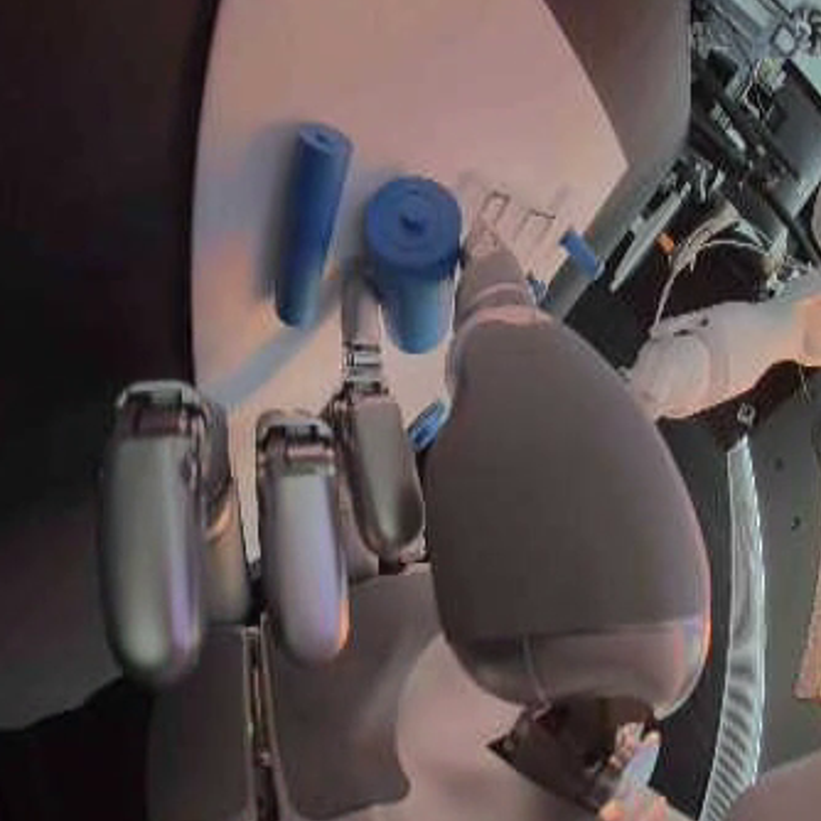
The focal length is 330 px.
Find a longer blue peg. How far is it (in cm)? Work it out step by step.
Location: (310, 224)
Edges: (287, 325), (326, 125)
Size in the image = sqrt((326 - 287)^2 + (325 - 125)^2) = 204 px
Actual size: about 5.0 cm
Depth = focal length * actual size / size in the image = 330 * 5.0 / 204 = 8.1 cm
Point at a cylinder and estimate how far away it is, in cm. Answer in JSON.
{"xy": [411, 259], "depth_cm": 11.2}
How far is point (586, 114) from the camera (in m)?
0.171
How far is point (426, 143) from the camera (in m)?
0.111
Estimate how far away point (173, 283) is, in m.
0.078
